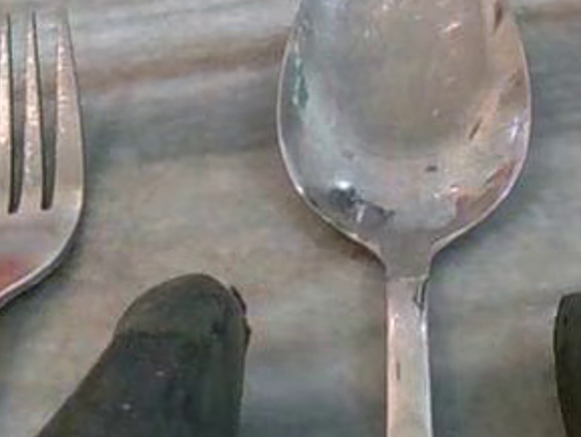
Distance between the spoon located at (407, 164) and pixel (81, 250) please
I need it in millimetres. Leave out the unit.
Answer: 52
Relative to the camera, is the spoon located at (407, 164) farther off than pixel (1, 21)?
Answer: Nope.
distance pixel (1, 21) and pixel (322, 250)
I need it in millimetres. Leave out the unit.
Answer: 94
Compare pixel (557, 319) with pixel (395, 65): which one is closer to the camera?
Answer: pixel (557, 319)
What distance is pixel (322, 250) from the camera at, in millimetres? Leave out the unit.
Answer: 122
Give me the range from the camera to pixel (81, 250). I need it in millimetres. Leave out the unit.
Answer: 127
